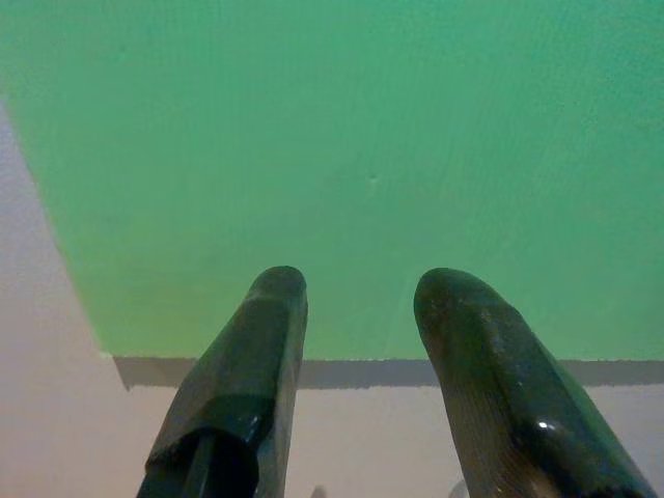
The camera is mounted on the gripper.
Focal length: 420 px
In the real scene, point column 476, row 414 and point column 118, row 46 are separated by 15.8 cm, point to point.
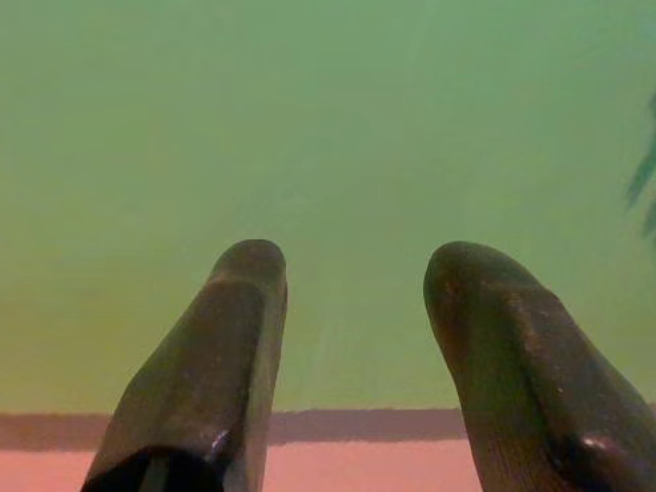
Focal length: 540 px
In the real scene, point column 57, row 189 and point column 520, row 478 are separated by 17.0 cm, point to point.
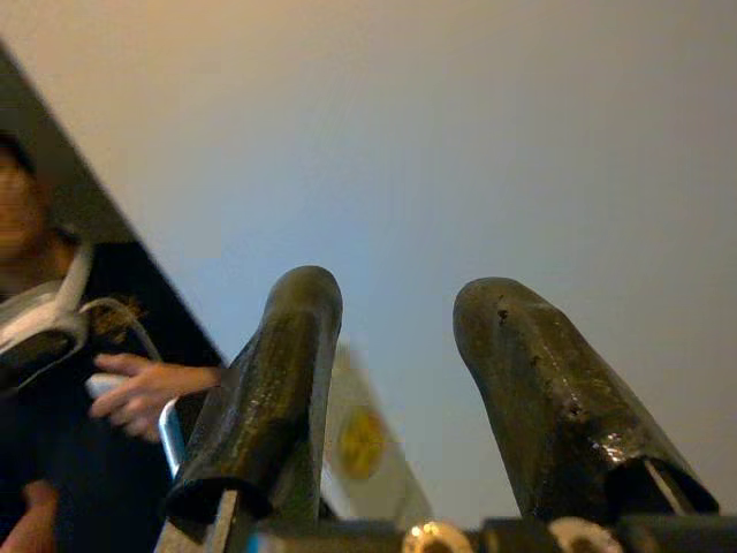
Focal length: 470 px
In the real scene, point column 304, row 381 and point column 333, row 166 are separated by 51.0 cm, point to point.
